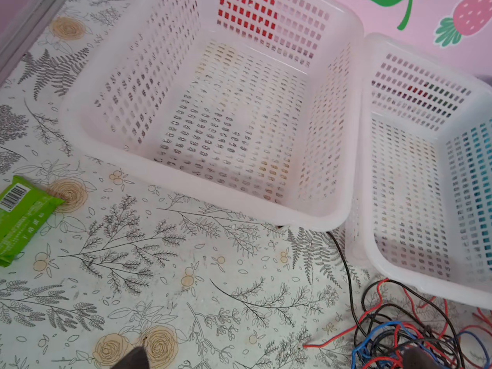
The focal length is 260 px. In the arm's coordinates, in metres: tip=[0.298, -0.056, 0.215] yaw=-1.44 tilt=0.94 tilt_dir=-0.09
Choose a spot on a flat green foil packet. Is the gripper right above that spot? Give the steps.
Flat green foil packet: pixel (5, 219)
Spot straight below the gripper: (218, 352)
Offset right in the image ≈ -0.211 m
Offset up in the image ≈ 0.109 m
Image right, in the arm's axes = (cos(yaw), sin(yaw)) = (cos(-1.44), sin(-1.44)) = (0.130, -0.991)
Image up, in the arm's axes = (-sin(yaw), cos(yaw)) = (0.991, 0.130)
Move = offset right * image right + offset up * image up = -0.211 * (0.130, -0.991) + 0.109 * (0.991, 0.130) = (0.081, 0.223) m
Goal = tip + move = (0.298, -0.056) + (0.081, 0.223) = (0.379, 0.167) m
Distance to move = sqrt(0.081^2 + 0.223^2) = 0.237 m
Lined up (within 0.02 m)? 0.237 >= 0.02, so no
